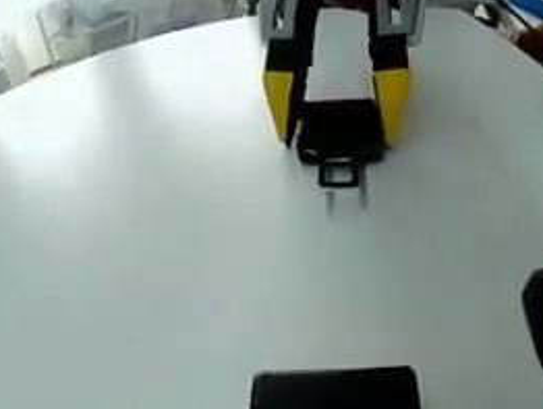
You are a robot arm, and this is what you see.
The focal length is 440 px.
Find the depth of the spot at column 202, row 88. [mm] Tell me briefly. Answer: 410 mm.
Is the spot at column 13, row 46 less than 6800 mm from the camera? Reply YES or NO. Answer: YES
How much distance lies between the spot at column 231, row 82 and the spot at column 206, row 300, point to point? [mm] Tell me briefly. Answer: Roughly 272 mm in a straight line.
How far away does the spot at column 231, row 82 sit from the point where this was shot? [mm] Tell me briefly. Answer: Depth: 410 mm.
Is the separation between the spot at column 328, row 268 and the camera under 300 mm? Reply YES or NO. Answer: YES
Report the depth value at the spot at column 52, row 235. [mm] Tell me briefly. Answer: 259 mm, roughly.
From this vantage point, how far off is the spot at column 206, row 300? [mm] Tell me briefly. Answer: Approximately 191 mm.
